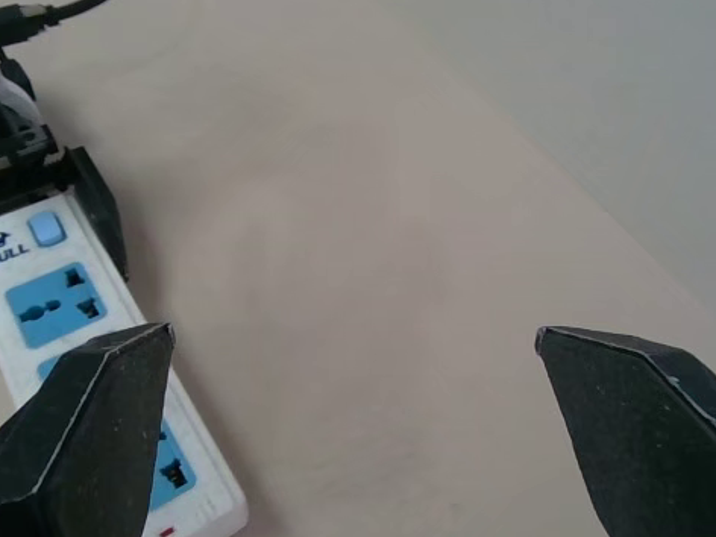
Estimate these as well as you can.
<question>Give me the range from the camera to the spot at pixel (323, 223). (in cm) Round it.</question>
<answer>approx. 32 centimetres</answer>
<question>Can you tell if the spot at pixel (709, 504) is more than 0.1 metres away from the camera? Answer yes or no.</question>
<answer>no</answer>
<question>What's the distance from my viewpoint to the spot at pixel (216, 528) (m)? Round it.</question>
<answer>approx. 0.20 metres</answer>
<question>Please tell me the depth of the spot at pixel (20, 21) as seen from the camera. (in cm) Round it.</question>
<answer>approx. 25 centimetres</answer>
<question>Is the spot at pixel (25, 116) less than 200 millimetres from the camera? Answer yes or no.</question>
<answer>no</answer>
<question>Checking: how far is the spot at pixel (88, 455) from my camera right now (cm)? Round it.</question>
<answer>approx. 6 centimetres</answer>
